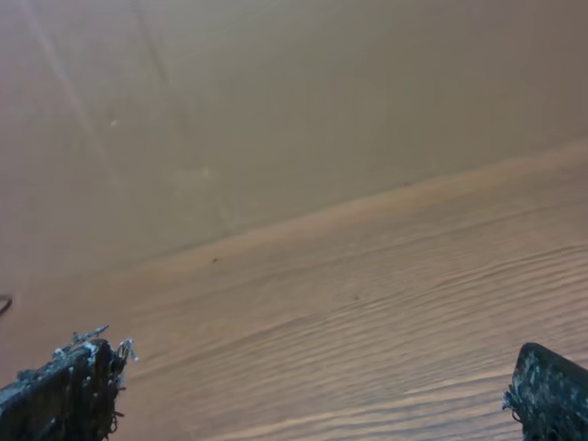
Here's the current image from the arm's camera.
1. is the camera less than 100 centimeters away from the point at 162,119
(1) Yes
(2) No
(1) Yes
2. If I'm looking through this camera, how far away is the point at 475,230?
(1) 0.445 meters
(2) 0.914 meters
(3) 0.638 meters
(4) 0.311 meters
(1) 0.445 meters
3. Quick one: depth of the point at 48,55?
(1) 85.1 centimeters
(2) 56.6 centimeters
(2) 56.6 centimeters
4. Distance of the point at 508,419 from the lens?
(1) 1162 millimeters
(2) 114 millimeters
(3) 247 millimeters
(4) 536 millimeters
(3) 247 millimeters
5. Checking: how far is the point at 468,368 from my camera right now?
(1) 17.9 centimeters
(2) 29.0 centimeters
(2) 29.0 centimeters
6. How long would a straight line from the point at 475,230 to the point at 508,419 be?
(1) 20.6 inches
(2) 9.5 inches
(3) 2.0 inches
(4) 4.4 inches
(2) 9.5 inches
